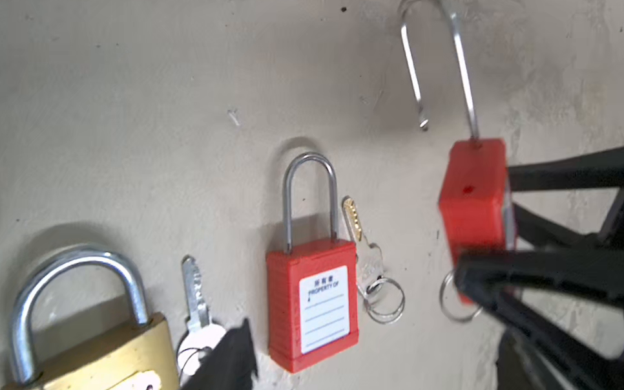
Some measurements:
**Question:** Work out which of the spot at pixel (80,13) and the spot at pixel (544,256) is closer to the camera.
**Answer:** Pretty sure it's the spot at pixel (544,256).

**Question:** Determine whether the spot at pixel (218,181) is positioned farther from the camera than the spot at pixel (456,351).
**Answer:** Nope.

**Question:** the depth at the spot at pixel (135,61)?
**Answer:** The camera is 17.6 centimeters from the spot at pixel (135,61).

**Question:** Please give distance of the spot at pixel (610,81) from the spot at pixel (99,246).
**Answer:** I'd say 52.3 centimeters.

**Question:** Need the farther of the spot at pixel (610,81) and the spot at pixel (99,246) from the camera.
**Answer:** Farther: the spot at pixel (610,81)

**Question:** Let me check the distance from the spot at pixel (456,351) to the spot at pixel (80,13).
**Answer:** Roughly 27.8 centimeters in a straight line.

